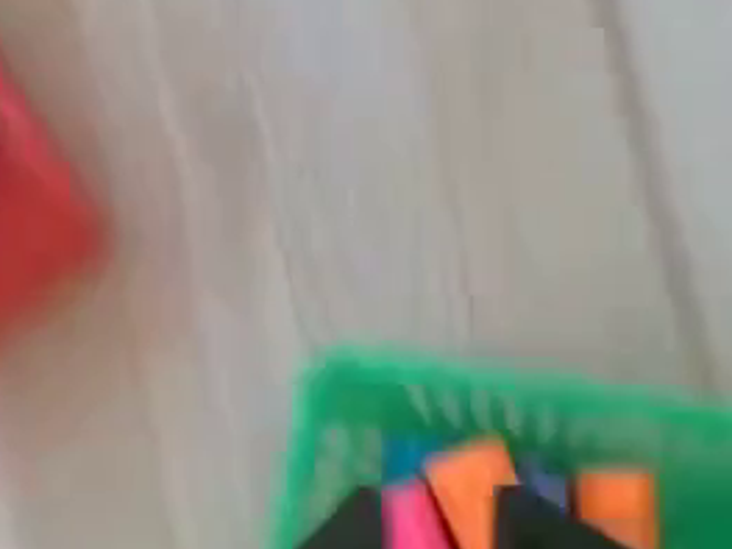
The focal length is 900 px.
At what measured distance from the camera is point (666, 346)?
0.227 metres

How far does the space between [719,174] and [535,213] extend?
46 millimetres

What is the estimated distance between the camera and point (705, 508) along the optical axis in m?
0.210

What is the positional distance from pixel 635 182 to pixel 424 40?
6.9 centimetres

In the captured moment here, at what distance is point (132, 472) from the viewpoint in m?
0.247

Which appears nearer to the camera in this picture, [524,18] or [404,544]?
[404,544]

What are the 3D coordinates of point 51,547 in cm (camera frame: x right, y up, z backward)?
(-9.0, -7.8, -24.8)

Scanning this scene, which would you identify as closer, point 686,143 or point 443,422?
point 443,422

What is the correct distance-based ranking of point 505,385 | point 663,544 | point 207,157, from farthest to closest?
point 207,157, point 663,544, point 505,385

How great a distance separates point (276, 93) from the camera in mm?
259

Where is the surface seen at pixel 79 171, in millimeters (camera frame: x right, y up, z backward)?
(-84, 30, -266)

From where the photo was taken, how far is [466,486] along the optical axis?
19.8 cm

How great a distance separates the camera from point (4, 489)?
0.833 ft

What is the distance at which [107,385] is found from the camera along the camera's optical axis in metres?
0.253

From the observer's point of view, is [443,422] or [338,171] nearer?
[443,422]

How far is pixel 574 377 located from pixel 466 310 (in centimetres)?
3.3

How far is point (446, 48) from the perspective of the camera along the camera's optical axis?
0.252 meters

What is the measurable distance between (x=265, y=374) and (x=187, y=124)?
0.249ft

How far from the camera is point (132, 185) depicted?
0.860 ft

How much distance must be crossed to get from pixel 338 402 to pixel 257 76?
0.343 ft

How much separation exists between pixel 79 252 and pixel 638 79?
0.521 ft

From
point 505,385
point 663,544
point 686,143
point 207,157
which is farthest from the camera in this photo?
point 207,157

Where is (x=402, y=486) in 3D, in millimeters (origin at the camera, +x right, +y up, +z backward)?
(8, -50, -210)
